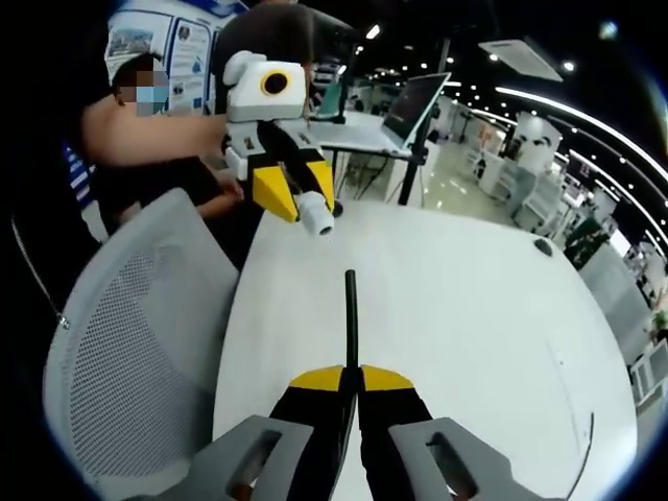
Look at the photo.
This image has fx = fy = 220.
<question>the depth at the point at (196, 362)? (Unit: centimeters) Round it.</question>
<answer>About 20 cm</answer>
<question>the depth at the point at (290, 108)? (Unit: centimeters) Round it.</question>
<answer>About 18 cm</answer>
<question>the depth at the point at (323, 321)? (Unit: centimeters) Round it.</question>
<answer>About 29 cm</answer>
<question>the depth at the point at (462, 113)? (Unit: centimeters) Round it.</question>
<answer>About 395 cm</answer>
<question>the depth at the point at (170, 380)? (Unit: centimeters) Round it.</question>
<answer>About 15 cm</answer>
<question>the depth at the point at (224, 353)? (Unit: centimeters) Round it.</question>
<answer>About 22 cm</answer>
